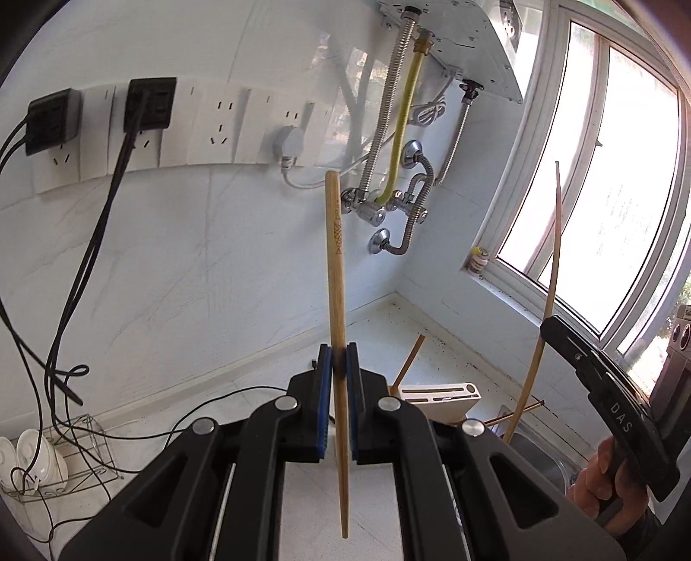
Measured in 3D, the distance from the white utensil holder at x=445, y=398 to the wooden chopstick at x=334, y=268 is 33.1 centimeters.
In camera coordinates, the point at x=539, y=307 has a depth of 57.3 centimeters.
In this image, the depth of the white utensil holder at x=445, y=398 is roughly 35.3 centimeters.
In this photo, of the wooden chopstick at x=334, y=268 and the point at x=456, y=390, the more distant one is the point at x=456, y=390.
Taking depth into account, the point at x=356, y=257 and the point at x=196, y=294 are 32.7 centimeters apart.
Seen from the camera, the point at x=300, y=371 lies at a depth of 52.8 centimeters.
The depth of the point at x=525, y=331 is 57.4 centimeters.
